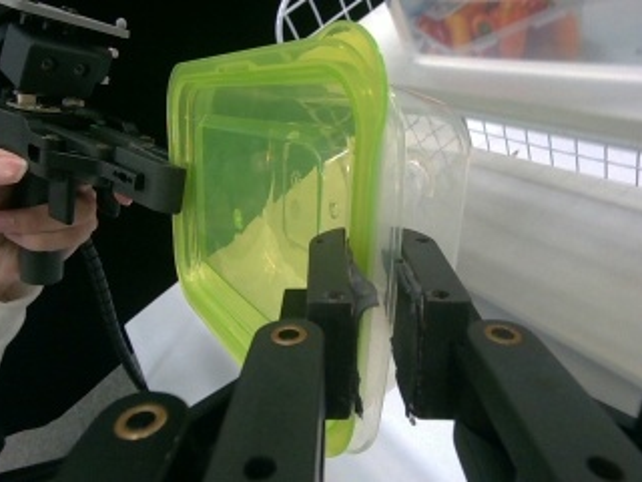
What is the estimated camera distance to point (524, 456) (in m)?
0.049

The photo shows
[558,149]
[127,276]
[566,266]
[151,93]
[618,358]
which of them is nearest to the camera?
[618,358]

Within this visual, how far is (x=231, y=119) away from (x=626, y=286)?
0.971 ft

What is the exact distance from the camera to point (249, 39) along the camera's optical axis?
3.821ft

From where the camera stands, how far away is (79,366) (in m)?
1.298

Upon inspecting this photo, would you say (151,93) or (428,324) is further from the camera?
(151,93)

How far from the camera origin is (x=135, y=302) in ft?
4.217

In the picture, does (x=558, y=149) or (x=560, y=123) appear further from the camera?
(x=558, y=149)

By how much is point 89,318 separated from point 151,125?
0.577 meters

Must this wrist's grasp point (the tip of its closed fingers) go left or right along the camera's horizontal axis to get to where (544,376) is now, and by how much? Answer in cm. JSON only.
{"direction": "right", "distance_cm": 1.8}

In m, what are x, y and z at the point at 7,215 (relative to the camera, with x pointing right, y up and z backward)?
(-0.188, 0.015, -0.264)

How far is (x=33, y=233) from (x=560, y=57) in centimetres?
30.5

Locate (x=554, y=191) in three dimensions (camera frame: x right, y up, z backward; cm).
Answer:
(21.2, 4.5, -38.9)

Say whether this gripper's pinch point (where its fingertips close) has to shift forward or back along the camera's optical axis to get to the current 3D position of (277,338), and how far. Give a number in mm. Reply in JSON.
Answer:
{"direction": "back", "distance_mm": 47}

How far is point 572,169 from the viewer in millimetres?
398

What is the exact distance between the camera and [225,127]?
18.1 centimetres

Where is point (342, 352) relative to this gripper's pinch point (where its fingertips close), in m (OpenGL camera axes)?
(-0.008, -0.012, 0.040)

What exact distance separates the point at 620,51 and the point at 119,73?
1.081 m

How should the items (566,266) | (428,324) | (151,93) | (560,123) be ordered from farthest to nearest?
(151,93) → (566,266) → (560,123) → (428,324)

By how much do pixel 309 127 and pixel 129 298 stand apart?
1.255m

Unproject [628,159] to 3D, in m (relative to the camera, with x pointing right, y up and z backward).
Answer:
(0.264, 0.070, -0.364)

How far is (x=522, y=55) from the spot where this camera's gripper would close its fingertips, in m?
0.153

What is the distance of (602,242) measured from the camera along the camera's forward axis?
0.335m

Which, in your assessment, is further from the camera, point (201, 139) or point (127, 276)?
point (127, 276)

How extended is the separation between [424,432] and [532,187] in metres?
0.244

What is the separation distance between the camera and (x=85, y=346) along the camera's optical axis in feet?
4.199

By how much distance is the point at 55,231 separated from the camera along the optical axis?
28.1 centimetres
